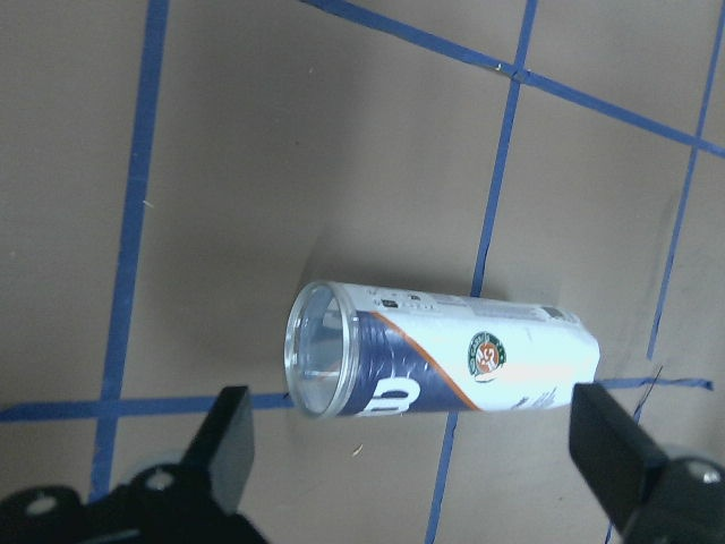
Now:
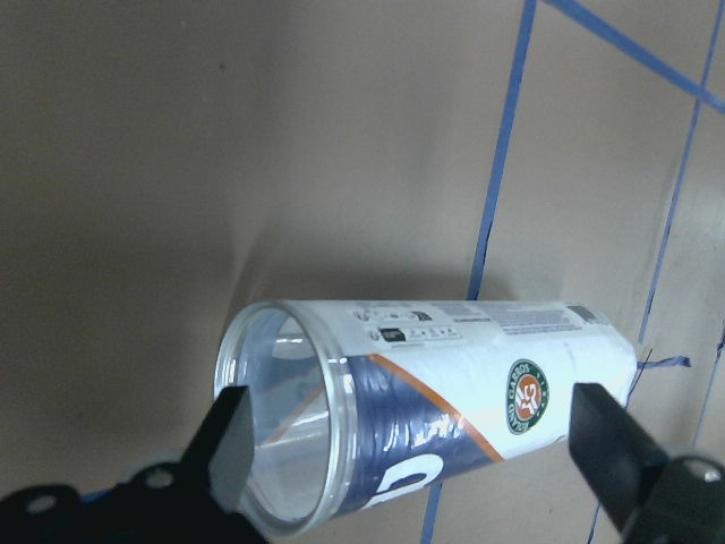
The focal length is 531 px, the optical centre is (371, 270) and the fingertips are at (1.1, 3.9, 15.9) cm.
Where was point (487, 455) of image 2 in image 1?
[455, 393]
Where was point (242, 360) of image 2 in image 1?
[304, 321]
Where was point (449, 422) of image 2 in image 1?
[424, 362]
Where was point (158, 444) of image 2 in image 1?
[250, 371]
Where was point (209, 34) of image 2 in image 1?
[290, 126]
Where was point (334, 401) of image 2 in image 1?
[347, 339]
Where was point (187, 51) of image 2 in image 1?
[277, 136]
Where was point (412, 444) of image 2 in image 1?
[397, 371]
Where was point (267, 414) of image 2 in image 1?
[318, 358]
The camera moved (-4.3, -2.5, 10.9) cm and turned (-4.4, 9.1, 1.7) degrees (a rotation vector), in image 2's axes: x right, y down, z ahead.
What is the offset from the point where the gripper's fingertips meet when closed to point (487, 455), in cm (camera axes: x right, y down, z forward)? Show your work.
Same point in image 1: (455, 393)
Lens distortion: small
With the camera's turn undone = (455, 393) rotated by (4.4, -9.1, -1.7) degrees = (372, 348)
Disparity in x = 372 - 487 = -115 px
Pixels from centre = 372 - 371 = 1 px
Depth = (focal length * move right - pixels from centre * move ahead) / disparity = (531 * (-4.3) - 1 * 10.9) / (-115) = (-2283.3 - 10.9) / (-115) = -2294.2 / (-115) = 19.9 cm
Right of the camera = (x - centre x) * depth / focal length = (487 - 371) * 19.9 / 531 = 4.3 cm
Down from the camera = (y - centre y) * depth / focal length = (455 - 270) * 19.9 / 531 = 6.9 cm
From the fingertips = (right, down, depth) - fingertips = (4.3, 6.9, 19.9) - (1.1, 3.9, 15.9) = (3.2, 3.0, 4.0) cm
Is that point where the fingertips would close? no
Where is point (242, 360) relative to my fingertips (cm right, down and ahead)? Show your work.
Same point in image 1: (304, 321)
Lens distortion: small
With the camera's turn undone = (304, 321) rotated by (4.4, -9.1, -1.7) degrees = (217, 284)
Disparity in y = 284 - 360 = -76 px
Pixels from centre = 284 - 270 = 14 px
Depth = (focal length * move down - pixels from centre * move ahead) / disparity = (531 * (-2.5) - 14 * 10.9) / (-76) = (-1327.5 - 152.6) / (-76) = -1480.1 / (-76) = 19.5 cm
Right of the camera = (x - centre x) * depth / focal length = (242 - 371) * 19.5 / 531 = -4.7 cm
Down from the camera = (y - centre y) * depth / focal length = (360 - 270) * 19.5 / 531 = 3.3 cm
From the fingertips = (right, down, depth) - fingertips = (-4.7, 3.3, 19.5) - (1.1, 3.9, 15.9) = (-5.8, -0.6, 3.6) cm
Is that point where the fingertips would close? no
